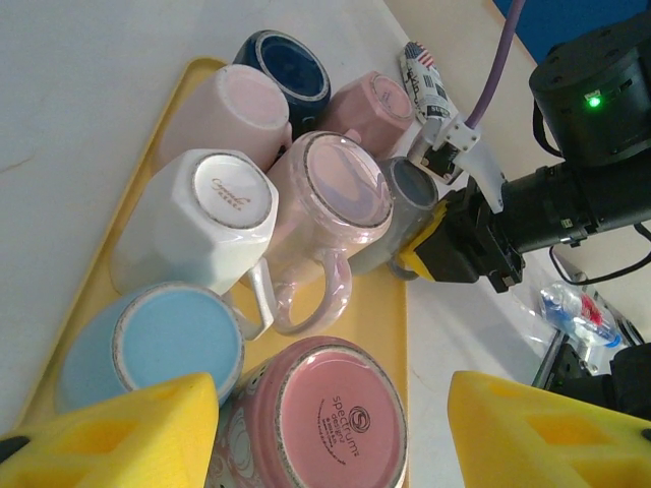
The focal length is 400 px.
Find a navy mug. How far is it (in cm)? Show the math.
Position in the image: (290, 66)
Edges: (253, 33), (320, 115)
Apparent span = sqrt((320 - 253)^2 + (115 - 33)^2) = 106 px
Actual span ≈ 8.3 cm
Distance = focal length * actual span / apparent span = 400 * 8.3 / 106 = 31.3 cm
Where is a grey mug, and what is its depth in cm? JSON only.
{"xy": [407, 193], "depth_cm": 32.0}
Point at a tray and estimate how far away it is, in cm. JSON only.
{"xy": [61, 336], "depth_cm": 23.1}
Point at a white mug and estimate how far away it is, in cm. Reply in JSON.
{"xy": [219, 203], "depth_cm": 20.7}
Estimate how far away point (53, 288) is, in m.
0.245
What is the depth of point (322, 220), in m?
0.242
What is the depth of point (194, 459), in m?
0.081
